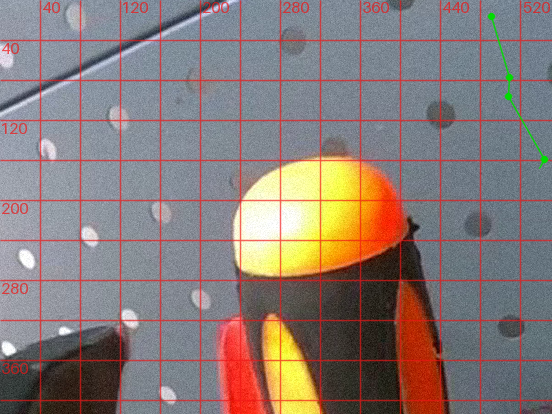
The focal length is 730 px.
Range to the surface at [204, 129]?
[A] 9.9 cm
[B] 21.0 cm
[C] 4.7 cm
[B] 21.0 cm

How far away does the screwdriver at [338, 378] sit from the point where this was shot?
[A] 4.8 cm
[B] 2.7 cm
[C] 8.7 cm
[C] 8.7 cm

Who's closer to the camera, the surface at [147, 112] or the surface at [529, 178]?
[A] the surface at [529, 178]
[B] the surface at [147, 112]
[A] the surface at [529, 178]

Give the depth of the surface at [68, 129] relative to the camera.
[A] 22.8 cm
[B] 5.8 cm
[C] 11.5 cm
[A] 22.8 cm

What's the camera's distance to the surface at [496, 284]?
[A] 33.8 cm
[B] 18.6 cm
[B] 18.6 cm

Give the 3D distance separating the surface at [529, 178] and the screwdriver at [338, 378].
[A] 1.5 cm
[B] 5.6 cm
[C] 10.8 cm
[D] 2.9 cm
[C] 10.8 cm

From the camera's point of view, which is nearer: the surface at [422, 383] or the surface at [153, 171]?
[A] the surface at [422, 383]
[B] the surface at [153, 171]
[A] the surface at [422, 383]

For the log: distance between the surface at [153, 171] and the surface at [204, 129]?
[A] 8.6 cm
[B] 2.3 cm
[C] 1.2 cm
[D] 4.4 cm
[B] 2.3 cm

